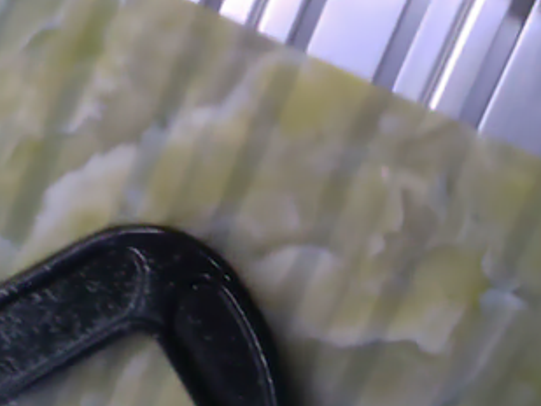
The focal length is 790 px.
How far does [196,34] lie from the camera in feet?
1.116

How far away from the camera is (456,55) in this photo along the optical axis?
13.00 inches

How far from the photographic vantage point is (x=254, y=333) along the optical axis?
32.7 cm

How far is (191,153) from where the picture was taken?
0.343 metres

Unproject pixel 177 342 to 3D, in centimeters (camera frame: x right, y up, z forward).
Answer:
(-3.8, -5.8, 33.1)

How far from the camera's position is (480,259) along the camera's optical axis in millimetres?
332

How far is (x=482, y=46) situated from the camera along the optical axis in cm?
32.9

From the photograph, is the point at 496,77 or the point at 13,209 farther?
the point at 13,209

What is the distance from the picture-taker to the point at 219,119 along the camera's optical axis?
34.1 centimetres

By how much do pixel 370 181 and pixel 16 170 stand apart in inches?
5.97

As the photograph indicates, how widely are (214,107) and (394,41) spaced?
81 millimetres

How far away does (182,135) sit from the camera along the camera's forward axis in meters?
0.343

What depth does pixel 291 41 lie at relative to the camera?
1.105ft

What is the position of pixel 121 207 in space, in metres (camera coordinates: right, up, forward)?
(-0.064, -0.002, 0.347)

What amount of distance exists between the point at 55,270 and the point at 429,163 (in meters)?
0.163

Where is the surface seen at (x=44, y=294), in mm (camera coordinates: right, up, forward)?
(-94, -39, 340)

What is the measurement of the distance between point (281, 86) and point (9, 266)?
141mm

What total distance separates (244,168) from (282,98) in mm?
34

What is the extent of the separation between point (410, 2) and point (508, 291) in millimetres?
129
